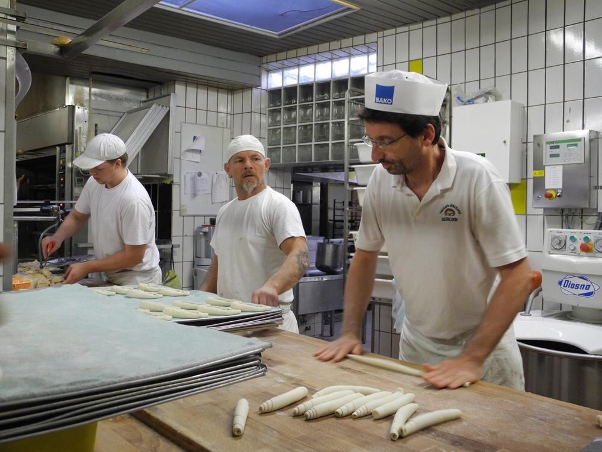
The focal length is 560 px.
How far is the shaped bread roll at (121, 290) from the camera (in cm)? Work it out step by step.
Endpoints: (111, 286), (133, 288)
Real span ~ 11.6 cm
Span in pixels = sqrt((133 - 111)**2 + (288 - 286)**2) = 22 px
Distance = focal length * real span / span in pixels = 560 * 11.6 / 22 = 295.3 cm
